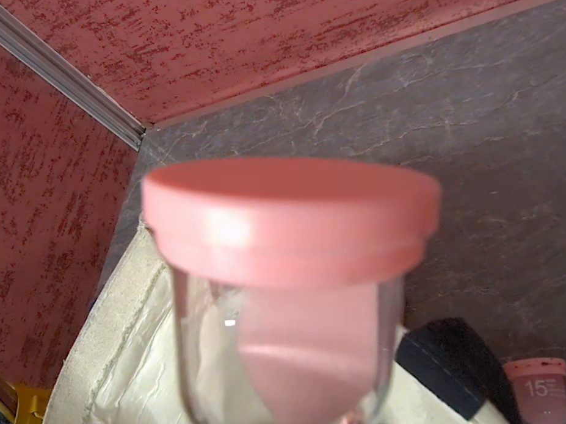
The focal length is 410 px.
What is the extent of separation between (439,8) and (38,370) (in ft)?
2.493

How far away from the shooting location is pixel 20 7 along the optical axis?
63.1 centimetres

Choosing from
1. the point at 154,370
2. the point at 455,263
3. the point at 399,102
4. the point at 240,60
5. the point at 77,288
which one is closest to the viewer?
the point at 154,370

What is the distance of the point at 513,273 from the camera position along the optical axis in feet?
1.200

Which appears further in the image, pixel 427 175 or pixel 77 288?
pixel 77 288

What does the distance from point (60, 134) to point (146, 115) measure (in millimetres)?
165

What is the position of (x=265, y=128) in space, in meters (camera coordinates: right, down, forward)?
(-0.028, -0.115, 0.623)

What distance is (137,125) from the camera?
0.836 meters

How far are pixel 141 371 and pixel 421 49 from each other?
47.4 centimetres

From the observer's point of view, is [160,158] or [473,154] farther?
[160,158]

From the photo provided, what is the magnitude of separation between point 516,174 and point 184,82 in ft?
1.765

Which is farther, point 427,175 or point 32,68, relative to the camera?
point 32,68

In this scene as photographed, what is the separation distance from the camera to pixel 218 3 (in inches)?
22.67

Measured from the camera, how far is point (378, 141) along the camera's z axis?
50.6cm

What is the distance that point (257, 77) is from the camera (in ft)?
2.221

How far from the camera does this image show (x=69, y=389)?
25.7 cm

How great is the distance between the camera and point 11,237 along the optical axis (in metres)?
0.626

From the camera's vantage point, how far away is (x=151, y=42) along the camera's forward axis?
2.150ft

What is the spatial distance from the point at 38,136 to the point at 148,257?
0.551m

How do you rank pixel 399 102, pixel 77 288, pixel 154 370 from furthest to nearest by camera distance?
pixel 77 288 → pixel 399 102 → pixel 154 370

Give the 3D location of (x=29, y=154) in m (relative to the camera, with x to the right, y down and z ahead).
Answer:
(-0.418, -0.087, 0.670)

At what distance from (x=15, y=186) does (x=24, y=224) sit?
5.7cm

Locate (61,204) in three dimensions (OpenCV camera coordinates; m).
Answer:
(-0.386, -0.011, 0.704)
